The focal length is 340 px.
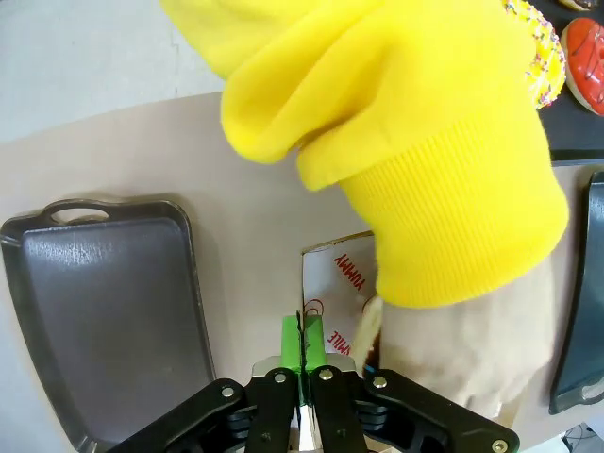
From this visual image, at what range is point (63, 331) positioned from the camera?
36.8 centimetres

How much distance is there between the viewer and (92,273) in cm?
35.4

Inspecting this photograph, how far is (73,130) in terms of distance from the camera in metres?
0.328

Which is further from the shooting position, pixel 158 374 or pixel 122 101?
pixel 158 374

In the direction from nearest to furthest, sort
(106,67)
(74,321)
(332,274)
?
(332,274) < (106,67) < (74,321)

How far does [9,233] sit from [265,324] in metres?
0.357

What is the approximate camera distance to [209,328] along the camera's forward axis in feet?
1.211

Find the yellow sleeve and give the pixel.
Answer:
[425,169]

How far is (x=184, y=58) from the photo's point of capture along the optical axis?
320mm

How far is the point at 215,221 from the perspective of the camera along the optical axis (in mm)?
348

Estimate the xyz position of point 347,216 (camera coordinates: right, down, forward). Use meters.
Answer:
(0.049, -0.015, 0.350)

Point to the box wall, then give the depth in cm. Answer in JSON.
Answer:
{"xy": [332, 274], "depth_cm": 15.1}

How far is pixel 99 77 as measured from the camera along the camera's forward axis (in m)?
0.320

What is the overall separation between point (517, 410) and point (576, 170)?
0.366 metres

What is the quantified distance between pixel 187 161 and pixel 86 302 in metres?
0.220

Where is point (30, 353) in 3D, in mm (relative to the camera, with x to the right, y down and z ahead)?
(-379, 172, 350)

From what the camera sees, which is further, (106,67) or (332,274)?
(106,67)

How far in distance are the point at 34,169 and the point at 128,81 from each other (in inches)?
6.73

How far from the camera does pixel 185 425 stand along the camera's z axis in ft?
0.264
